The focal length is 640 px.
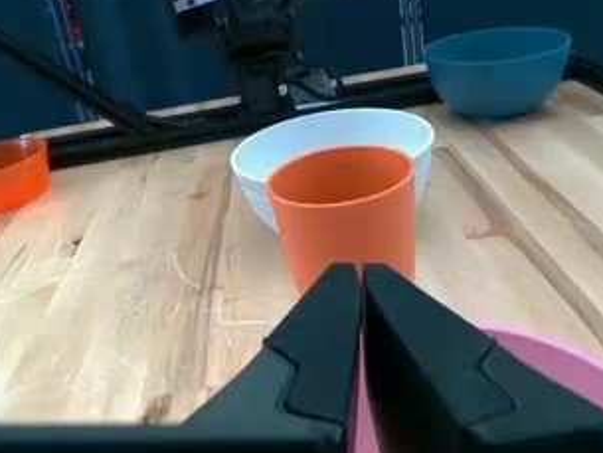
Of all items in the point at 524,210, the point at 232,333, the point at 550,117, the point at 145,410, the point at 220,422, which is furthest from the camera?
the point at 550,117

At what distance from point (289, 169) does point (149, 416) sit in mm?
154

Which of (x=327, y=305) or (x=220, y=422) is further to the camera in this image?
(x=327, y=305)

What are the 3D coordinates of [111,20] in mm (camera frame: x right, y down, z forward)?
(-427, -463, 1416)

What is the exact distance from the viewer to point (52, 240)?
575 mm

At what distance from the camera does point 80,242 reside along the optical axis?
0.562 meters

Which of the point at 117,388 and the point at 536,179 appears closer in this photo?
the point at 117,388

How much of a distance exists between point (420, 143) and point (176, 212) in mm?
231

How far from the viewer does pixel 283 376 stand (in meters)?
0.067

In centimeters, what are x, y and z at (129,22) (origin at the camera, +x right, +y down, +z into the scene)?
(-38.8, -45.9, 141.9)

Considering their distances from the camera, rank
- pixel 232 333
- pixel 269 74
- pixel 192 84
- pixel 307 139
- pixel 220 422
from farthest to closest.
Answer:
pixel 192 84
pixel 269 74
pixel 307 139
pixel 232 333
pixel 220 422

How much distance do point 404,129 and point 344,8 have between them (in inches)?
38.85

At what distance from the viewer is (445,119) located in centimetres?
68.7

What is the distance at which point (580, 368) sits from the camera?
0.736 feet

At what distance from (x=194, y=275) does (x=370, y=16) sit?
1096mm

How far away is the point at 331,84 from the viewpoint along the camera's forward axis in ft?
2.567

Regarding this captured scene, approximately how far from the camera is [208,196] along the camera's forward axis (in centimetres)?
60.4

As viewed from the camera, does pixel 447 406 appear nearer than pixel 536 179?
Yes

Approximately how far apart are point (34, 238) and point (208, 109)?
0.303 metres

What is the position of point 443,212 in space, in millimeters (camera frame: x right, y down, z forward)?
(111, -11, 502)

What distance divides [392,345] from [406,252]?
0.258 m

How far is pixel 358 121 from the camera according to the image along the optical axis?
0.536 m

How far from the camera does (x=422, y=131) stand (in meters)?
0.491
